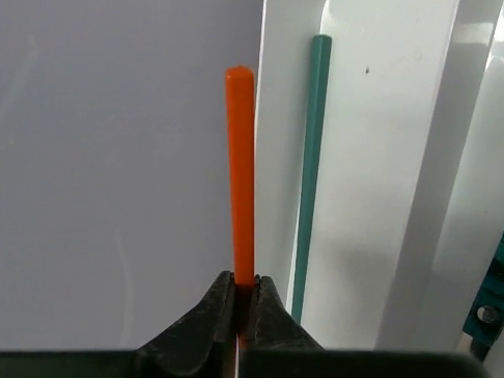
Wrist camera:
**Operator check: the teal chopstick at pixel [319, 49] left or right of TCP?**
right

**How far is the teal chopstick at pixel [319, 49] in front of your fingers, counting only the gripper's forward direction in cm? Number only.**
10.3

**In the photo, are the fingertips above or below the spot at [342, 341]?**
above

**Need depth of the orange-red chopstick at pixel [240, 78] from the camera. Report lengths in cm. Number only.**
8.4

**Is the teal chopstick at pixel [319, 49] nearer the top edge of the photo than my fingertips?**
yes

